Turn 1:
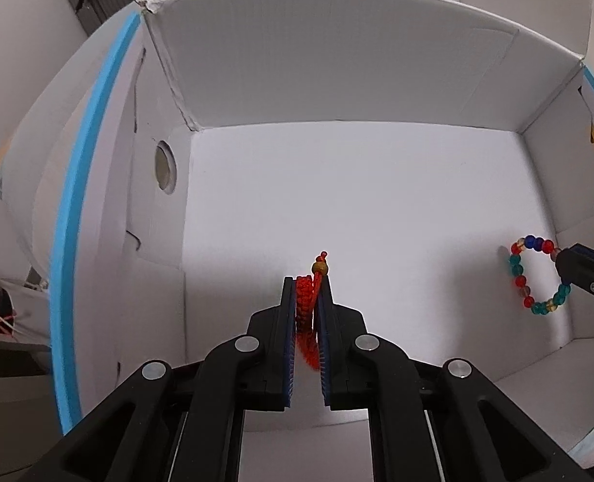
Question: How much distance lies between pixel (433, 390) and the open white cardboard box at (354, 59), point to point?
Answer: Around 183mm.

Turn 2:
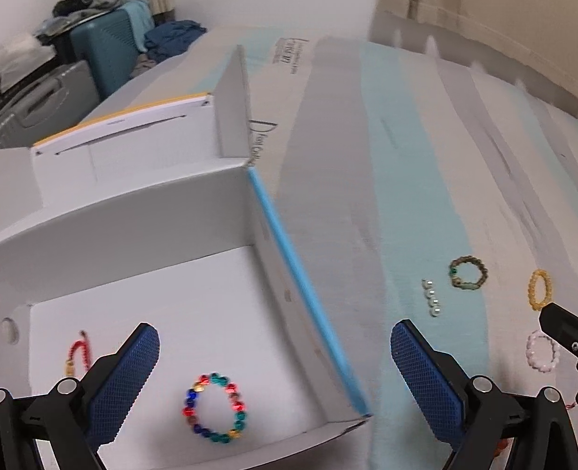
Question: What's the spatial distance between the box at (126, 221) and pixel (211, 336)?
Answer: Around 144mm.

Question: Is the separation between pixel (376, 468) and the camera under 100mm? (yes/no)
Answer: No.

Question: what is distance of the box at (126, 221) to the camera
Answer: Around 250mm.

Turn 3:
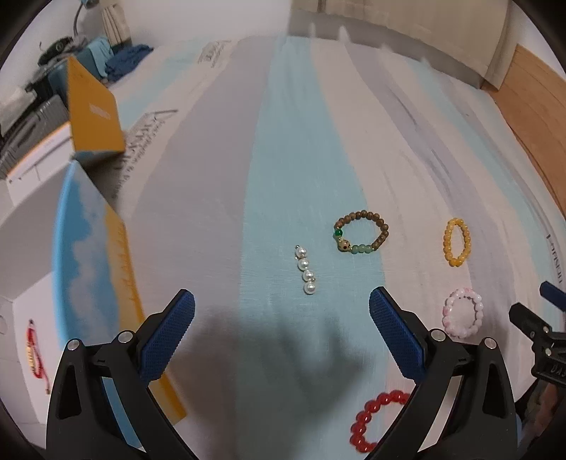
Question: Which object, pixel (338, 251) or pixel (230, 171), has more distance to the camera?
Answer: Pixel (230, 171).

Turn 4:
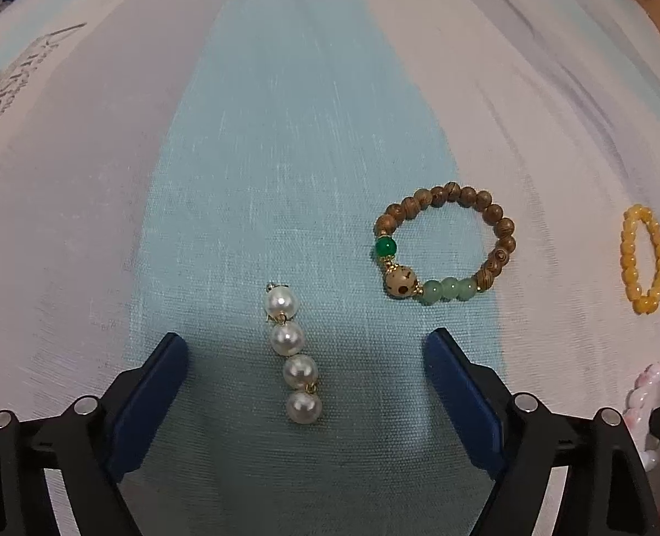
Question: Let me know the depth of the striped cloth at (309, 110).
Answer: Around 164mm.

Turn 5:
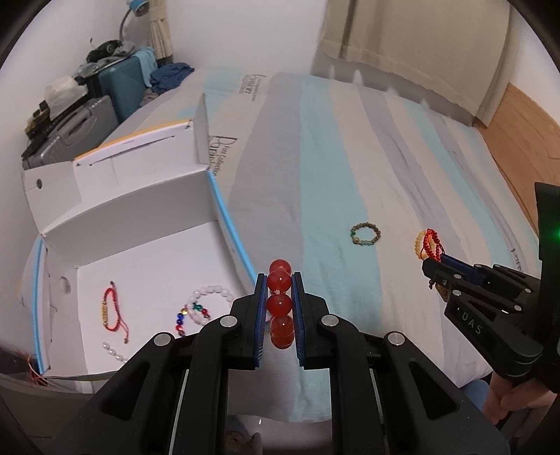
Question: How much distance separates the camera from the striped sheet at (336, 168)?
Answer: Around 524mm.

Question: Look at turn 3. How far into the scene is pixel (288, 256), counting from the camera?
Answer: Around 214mm.

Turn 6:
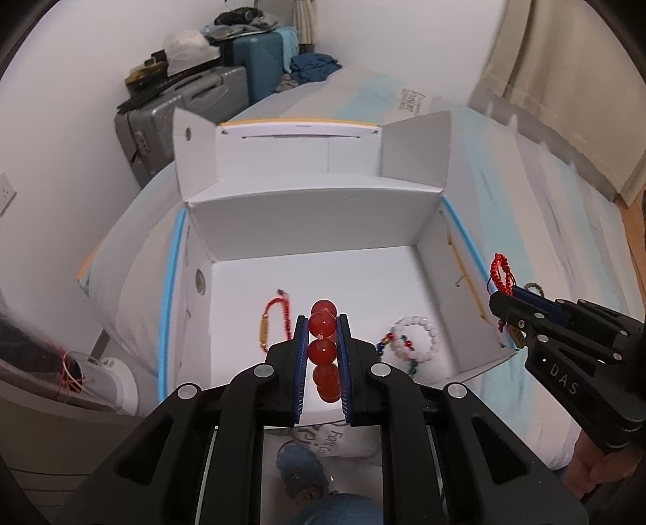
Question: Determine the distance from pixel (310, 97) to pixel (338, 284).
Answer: Around 770mm.

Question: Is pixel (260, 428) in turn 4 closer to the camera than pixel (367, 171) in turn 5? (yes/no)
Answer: Yes.

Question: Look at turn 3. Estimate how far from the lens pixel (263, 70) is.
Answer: Around 493mm.

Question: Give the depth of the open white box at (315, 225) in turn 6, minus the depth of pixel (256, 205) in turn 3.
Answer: 80mm.

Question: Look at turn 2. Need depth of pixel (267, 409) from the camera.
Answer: Around 233mm.

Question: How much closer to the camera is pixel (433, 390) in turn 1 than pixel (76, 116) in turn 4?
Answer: 94mm.

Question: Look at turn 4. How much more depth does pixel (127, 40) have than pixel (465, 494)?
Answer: Around 103mm.

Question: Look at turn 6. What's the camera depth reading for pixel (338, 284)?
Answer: Around 347mm.

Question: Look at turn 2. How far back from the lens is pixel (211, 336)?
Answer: Around 274mm.

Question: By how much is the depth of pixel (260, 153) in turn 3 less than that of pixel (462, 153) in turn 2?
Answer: 243mm.

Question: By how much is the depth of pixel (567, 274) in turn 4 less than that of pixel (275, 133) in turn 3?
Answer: 186mm.

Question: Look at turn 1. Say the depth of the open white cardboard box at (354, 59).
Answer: Around 162mm.

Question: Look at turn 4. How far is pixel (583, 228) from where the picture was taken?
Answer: Around 150mm.

